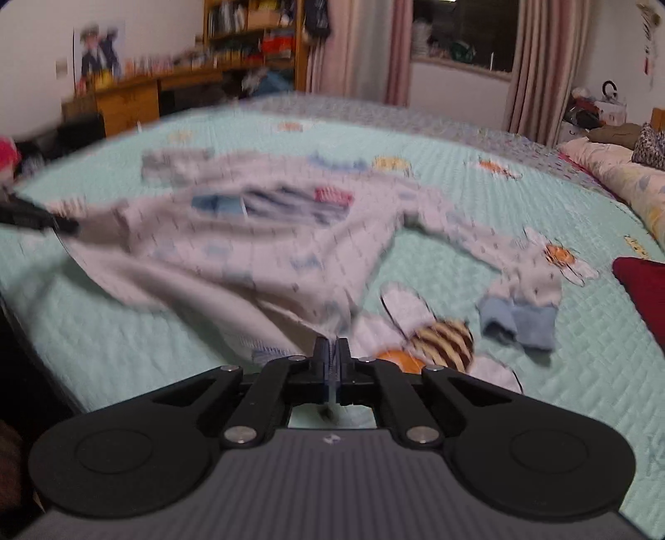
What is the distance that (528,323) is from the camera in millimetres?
216

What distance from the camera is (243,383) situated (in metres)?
0.089

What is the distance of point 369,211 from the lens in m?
0.399

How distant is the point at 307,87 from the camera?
2194 mm

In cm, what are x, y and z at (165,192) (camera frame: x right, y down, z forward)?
(-27.5, -12.8, 44.7)

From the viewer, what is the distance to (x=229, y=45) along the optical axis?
2006 millimetres

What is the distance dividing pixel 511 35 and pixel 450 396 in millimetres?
2860

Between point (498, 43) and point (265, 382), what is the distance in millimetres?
2892

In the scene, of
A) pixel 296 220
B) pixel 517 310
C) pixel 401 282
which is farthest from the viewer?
pixel 296 220

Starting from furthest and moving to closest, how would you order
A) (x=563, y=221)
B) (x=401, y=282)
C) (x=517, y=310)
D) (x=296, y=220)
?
(x=563, y=221), (x=296, y=220), (x=401, y=282), (x=517, y=310)

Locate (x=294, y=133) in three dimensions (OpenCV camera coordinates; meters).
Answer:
(-0.108, -0.380, 0.801)

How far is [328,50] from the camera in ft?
6.665

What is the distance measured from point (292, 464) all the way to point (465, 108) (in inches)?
102.28

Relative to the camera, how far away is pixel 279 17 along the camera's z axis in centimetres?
181.2

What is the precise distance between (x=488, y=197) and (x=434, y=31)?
252.7cm

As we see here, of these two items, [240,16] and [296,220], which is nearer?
[296,220]

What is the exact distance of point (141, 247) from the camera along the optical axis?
28.8 centimetres

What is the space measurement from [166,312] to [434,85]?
2537 mm

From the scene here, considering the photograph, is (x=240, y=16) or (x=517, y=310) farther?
(x=240, y=16)

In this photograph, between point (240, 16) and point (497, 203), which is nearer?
point (497, 203)

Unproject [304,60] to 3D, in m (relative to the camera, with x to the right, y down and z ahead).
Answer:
(-0.227, -1.638, 2.022)

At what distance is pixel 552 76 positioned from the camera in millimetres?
1509

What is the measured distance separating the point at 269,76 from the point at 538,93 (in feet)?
6.826
